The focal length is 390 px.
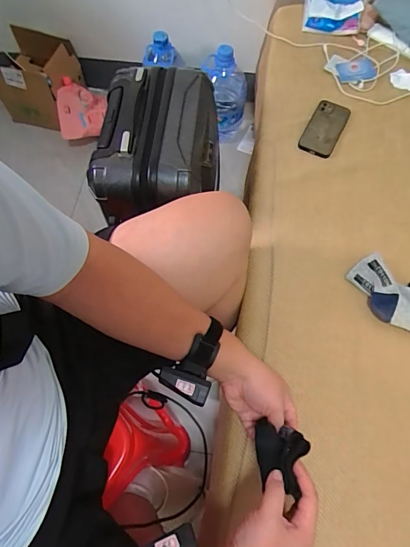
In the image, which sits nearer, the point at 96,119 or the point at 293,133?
the point at 293,133

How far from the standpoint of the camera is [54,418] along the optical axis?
0.439 metres

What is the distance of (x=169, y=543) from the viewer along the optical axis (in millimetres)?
418

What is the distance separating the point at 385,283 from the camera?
67.0 centimetres

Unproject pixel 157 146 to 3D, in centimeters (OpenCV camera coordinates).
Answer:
(-8.9, -23.5, 71.4)

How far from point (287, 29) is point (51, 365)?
993 mm

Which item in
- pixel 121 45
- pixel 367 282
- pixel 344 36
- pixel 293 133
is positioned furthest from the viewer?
pixel 121 45

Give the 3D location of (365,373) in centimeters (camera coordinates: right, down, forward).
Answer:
(26.1, 16.3, 62.5)

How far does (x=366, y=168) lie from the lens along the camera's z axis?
2.563 feet

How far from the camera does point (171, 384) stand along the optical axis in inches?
19.79

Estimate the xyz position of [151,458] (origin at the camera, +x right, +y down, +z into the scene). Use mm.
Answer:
(-104, 358, 744)

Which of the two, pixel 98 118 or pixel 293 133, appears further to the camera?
pixel 98 118

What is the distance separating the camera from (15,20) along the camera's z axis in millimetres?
1237

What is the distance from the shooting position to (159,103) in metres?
0.761

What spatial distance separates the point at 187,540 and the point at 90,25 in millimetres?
1378

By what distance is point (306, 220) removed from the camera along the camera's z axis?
0.743 meters

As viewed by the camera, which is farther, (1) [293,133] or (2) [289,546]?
(1) [293,133]

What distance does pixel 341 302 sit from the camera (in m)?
0.679

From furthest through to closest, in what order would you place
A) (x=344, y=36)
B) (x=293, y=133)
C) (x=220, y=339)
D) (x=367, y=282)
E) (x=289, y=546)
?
(x=344, y=36) → (x=293, y=133) → (x=367, y=282) → (x=220, y=339) → (x=289, y=546)

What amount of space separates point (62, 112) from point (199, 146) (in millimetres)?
756

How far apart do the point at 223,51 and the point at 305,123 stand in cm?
48.6

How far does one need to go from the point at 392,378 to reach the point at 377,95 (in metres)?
0.627

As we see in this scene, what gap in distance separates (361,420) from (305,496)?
190mm
